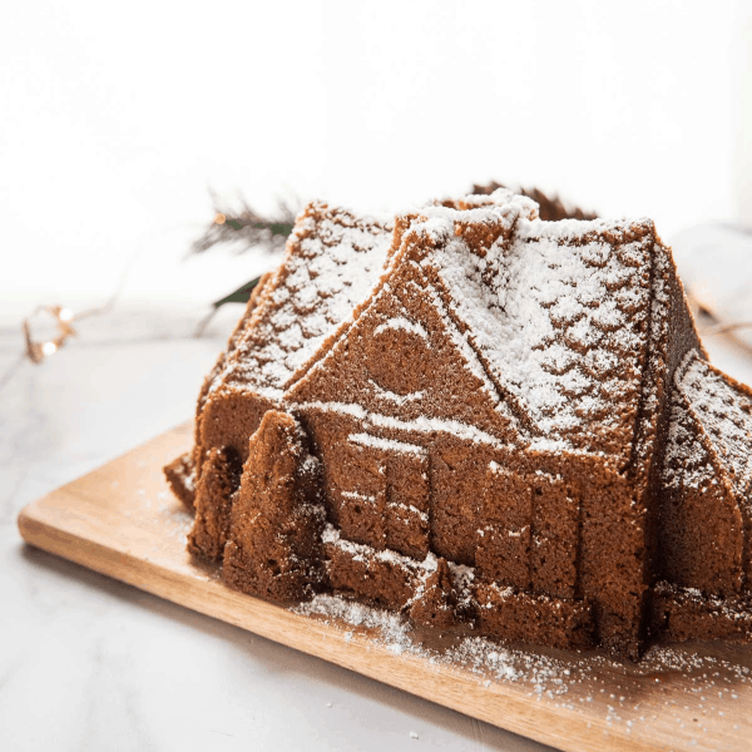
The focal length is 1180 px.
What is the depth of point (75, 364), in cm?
64.7
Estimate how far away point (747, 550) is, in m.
0.326
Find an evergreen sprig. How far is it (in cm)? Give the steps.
Location: (246, 228)
Opposite edges: (193, 241), (293, 222)
Apparent size = sqrt((293 - 193)^2 + (241 - 222)^2) = 102 px
Real size ≈ 4.6 cm
Depth = focal length * real size / apparent size = 1180 * 4.6 / 102 = 53.2 cm
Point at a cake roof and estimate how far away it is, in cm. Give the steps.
Location: (489, 303)
Opposite edges: (271, 285), (647, 330)
Apparent size = sqrt((647 - 271)^2 + (330 - 285)^2) = 379 px
Real size ≈ 10.8 cm
Depth = focal length * real size / apparent size = 1180 * 10.8 / 379 = 33.6 cm
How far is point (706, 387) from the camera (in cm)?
35.0
